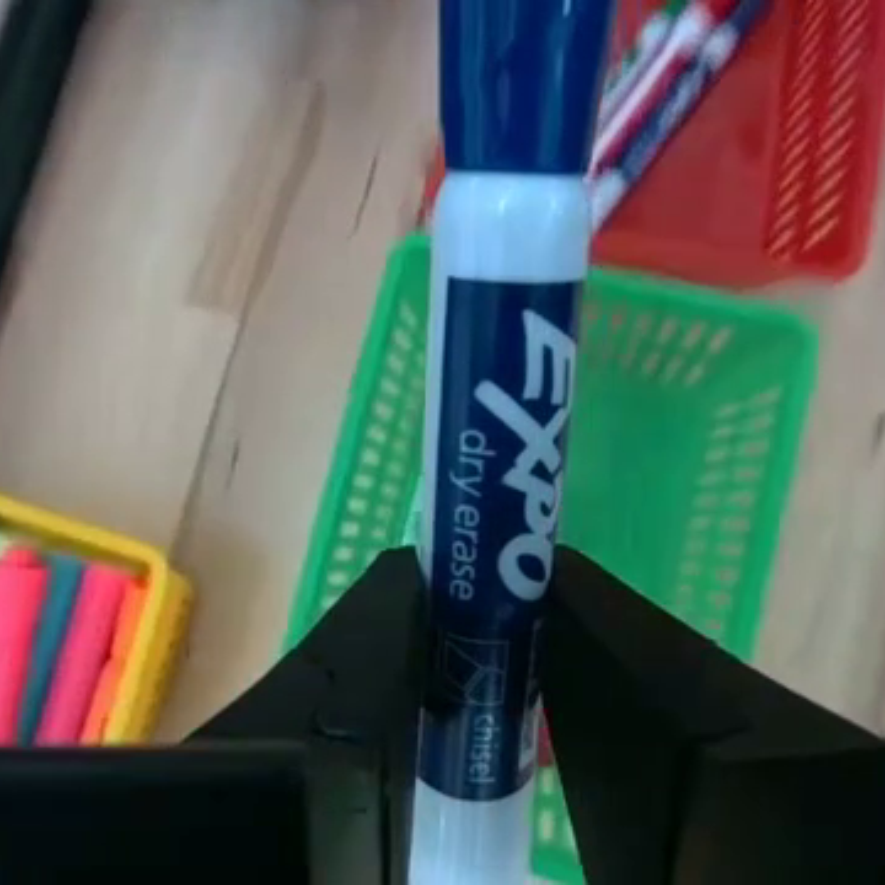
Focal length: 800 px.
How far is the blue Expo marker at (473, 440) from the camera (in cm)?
8.5
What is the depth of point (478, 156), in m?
0.077
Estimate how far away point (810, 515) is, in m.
0.250
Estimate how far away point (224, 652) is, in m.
0.272
